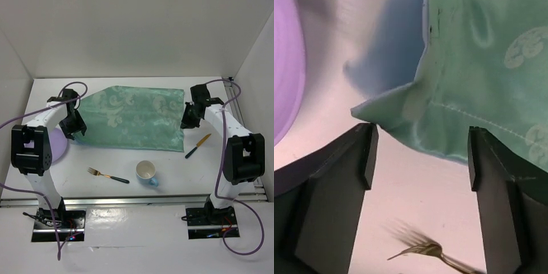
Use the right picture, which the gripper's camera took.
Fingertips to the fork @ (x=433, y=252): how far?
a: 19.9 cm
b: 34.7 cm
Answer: a: 19.9 cm
